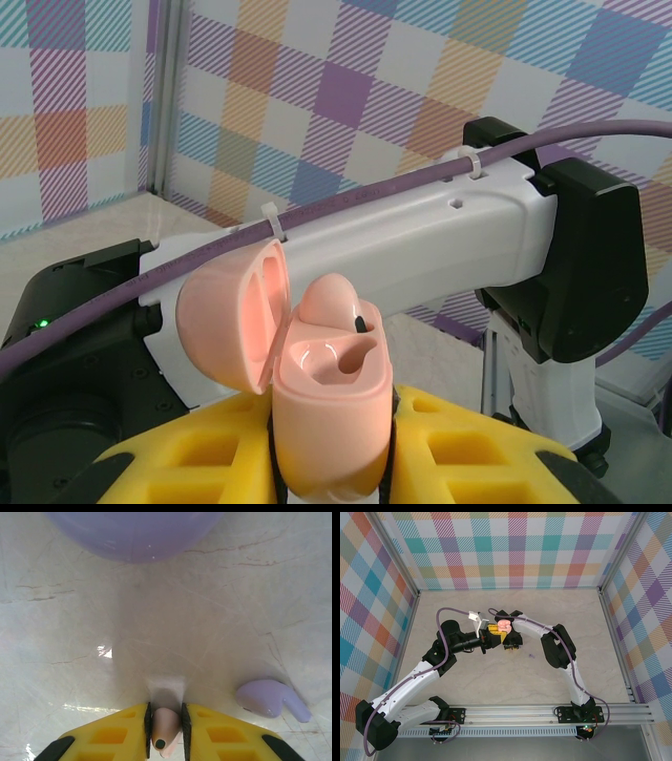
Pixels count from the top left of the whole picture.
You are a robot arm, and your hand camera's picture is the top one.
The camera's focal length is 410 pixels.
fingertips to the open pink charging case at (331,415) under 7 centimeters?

yes

